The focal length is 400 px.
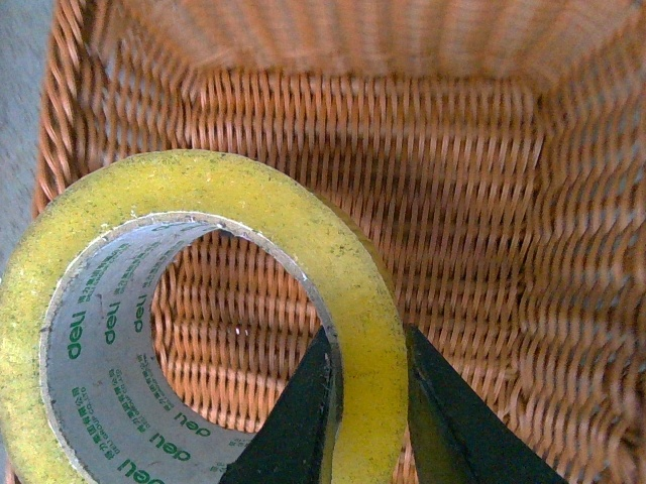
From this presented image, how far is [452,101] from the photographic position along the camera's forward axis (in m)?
0.191

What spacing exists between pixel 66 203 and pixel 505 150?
0.577 feet

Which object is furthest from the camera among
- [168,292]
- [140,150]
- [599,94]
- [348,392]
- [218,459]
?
[168,292]

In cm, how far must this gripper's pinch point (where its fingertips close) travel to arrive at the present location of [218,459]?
6.1

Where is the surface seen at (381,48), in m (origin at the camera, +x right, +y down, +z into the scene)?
(0.027, -0.092, 0.185)

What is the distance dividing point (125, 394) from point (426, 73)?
0.601 feet

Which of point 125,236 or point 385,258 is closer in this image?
point 125,236

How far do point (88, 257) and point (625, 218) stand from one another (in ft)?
0.572

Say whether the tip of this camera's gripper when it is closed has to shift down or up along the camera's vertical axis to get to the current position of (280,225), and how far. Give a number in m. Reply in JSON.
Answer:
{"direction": "up", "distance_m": 0.027}

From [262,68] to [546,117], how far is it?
140mm

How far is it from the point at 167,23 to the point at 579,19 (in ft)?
0.572

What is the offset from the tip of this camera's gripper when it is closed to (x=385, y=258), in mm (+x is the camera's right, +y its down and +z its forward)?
(22, -17, 94)

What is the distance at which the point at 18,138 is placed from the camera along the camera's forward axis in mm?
241

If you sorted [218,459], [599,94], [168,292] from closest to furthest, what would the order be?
[218,459]
[599,94]
[168,292]

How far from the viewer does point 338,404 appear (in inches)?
3.40

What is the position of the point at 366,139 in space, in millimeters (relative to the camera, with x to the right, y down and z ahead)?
(21, -52, 195)

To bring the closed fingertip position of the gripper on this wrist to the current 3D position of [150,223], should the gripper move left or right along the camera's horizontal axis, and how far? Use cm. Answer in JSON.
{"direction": "left", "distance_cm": 4.7}

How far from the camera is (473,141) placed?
18.9cm

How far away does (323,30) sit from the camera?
18.1 centimetres

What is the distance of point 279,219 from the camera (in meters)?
0.087

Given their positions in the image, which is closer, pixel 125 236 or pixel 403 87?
pixel 125 236

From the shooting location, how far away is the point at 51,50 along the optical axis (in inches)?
6.15

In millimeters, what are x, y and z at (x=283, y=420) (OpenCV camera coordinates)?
(-7, 29, 67)

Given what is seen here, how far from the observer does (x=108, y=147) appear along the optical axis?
173 millimetres

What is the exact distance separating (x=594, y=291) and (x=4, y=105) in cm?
33.0

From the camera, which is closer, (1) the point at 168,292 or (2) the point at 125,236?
(2) the point at 125,236

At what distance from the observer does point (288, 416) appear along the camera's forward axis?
6.8 cm
